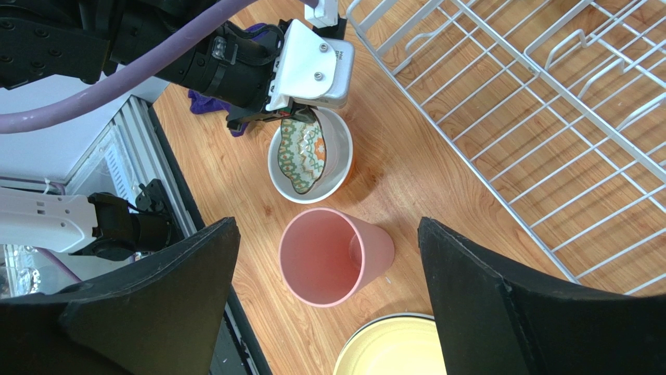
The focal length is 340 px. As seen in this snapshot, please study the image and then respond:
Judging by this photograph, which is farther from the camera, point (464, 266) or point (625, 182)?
point (625, 182)

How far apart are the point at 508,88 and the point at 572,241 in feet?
0.549

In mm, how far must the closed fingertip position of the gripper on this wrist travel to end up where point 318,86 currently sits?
113

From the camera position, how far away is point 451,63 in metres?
0.390

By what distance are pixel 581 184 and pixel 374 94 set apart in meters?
0.246

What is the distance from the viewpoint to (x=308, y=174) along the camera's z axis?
403mm

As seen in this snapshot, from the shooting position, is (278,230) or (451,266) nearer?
(451,266)

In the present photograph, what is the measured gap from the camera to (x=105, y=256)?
476 millimetres

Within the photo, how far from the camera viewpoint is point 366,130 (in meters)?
0.432

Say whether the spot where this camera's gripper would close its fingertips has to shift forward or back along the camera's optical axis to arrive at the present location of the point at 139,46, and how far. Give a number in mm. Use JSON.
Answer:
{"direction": "forward", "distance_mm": 73}

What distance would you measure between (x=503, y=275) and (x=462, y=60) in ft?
1.191

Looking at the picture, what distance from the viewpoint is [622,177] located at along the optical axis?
30.0cm

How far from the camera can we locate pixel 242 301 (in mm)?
492

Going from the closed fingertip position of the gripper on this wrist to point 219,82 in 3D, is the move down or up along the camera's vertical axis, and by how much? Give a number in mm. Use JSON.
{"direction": "up", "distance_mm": 98}

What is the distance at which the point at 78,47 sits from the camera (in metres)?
0.196

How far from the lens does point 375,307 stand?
0.397 meters

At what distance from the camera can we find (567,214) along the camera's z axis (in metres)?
0.318

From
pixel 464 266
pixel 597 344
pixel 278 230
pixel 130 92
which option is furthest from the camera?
pixel 130 92

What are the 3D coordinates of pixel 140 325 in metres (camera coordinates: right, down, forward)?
(-0.042, 0.031, 0.075)

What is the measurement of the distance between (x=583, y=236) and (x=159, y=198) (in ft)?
1.993

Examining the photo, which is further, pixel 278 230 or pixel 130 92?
pixel 130 92

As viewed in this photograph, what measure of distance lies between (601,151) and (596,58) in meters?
0.091

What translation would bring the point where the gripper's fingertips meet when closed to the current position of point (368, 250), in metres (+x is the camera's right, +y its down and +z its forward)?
(0.035, 0.038, 0.141)

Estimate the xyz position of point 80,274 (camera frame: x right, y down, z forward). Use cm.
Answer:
(-51.8, 18.3, 69.4)

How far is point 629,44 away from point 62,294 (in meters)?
0.433

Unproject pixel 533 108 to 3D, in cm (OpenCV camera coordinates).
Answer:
(21.1, -8.0, 34.2)

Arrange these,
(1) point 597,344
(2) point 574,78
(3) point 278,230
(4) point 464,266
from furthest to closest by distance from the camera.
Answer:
(3) point 278,230 → (2) point 574,78 → (4) point 464,266 → (1) point 597,344
